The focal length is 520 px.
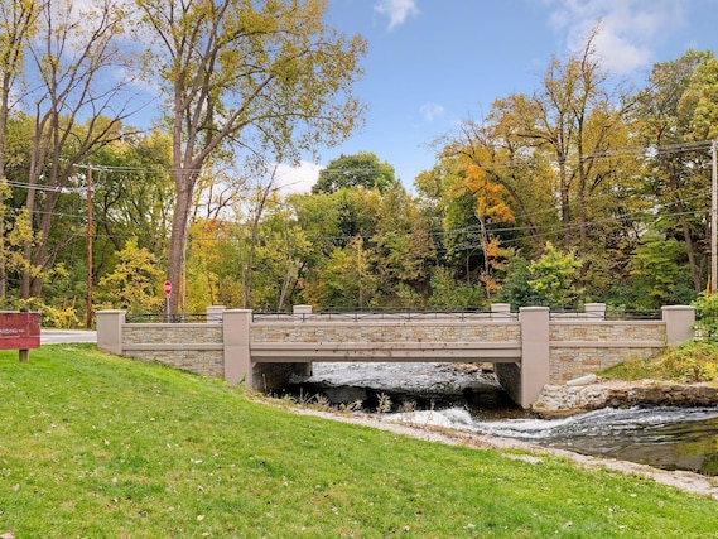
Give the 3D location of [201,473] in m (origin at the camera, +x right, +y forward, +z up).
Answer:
(-1.96, 6.45, -2.54)

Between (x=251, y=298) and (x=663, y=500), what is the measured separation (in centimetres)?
3687

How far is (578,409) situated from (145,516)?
1474 cm

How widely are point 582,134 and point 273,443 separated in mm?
28436

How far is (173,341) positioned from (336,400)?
6.63 metres

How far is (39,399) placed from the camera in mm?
8668

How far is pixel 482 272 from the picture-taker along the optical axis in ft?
130

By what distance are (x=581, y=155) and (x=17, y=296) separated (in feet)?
112

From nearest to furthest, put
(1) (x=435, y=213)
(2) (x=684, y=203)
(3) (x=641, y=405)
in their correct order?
(3) (x=641, y=405), (2) (x=684, y=203), (1) (x=435, y=213)

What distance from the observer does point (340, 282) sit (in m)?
42.9

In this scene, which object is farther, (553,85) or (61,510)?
(553,85)

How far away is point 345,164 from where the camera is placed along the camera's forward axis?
57893 millimetres

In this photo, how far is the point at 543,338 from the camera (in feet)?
58.1

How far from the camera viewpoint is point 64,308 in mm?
31304

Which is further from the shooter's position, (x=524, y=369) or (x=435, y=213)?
(x=435, y=213)

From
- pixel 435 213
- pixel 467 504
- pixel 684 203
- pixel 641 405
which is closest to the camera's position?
pixel 467 504

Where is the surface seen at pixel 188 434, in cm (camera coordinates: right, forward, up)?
(-264, 804, -257)

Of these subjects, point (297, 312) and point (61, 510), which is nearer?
point (61, 510)

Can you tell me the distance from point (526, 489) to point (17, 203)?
38776 mm

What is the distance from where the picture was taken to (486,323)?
17940mm

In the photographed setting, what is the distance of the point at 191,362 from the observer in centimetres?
1861

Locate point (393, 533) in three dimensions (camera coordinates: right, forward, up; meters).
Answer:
(0.36, 5.48, -2.78)

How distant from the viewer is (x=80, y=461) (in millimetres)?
6244
